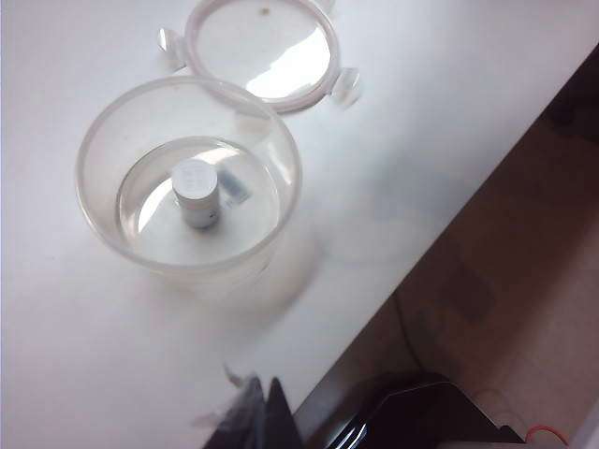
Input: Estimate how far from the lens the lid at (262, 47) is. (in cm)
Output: 43.4 centimetres
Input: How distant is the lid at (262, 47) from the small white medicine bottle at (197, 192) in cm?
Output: 20.9 centimetres
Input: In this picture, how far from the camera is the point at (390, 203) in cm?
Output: 39.8 centimetres
